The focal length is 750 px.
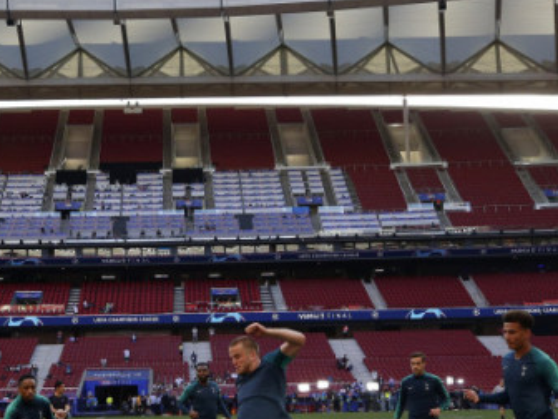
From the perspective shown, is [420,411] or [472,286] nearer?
[420,411]

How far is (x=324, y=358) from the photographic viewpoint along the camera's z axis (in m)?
46.7

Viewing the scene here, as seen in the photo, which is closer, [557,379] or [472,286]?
[557,379]

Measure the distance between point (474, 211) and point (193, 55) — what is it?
88.5ft

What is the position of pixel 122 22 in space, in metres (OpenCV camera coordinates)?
(-8.00, -9.45, 37.92)

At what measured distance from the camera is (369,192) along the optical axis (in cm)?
5965

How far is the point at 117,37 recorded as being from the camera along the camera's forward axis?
3947cm

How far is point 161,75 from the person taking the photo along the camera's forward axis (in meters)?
40.5

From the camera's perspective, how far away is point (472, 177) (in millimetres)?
61968

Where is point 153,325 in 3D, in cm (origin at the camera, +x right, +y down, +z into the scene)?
(-841, 773, 4908)

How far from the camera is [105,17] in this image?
1437 inches

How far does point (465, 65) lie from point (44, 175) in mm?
33958

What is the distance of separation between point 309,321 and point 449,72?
18.8 meters

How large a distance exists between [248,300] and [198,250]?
579 cm

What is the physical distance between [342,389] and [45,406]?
35.2 metres

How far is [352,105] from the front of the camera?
66.4m

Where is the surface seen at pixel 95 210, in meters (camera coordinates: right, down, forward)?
(-13.99, 0.01, 55.71)

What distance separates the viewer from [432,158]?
63.5 m

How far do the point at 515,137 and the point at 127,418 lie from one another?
4249cm

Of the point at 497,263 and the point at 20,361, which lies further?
the point at 497,263

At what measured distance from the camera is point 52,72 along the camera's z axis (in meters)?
39.3

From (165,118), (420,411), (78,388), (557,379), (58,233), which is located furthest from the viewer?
(165,118)

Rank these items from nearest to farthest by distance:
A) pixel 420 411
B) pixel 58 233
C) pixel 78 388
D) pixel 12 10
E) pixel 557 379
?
pixel 557 379, pixel 420 411, pixel 12 10, pixel 78 388, pixel 58 233
